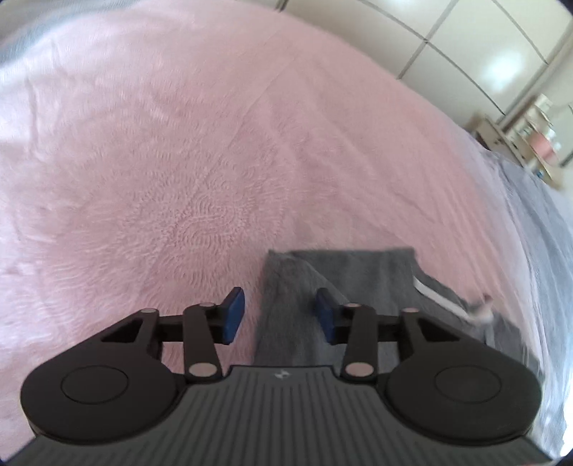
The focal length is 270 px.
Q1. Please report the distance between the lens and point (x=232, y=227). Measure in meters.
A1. ~0.187 meters

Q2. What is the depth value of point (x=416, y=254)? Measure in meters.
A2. ~0.250 meters

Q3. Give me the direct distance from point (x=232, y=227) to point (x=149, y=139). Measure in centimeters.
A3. ~10.7 centimeters

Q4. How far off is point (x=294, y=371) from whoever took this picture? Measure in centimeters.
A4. ~6.0 centimeters

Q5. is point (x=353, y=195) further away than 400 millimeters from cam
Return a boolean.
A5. False

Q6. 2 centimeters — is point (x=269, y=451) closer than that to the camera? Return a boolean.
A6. False

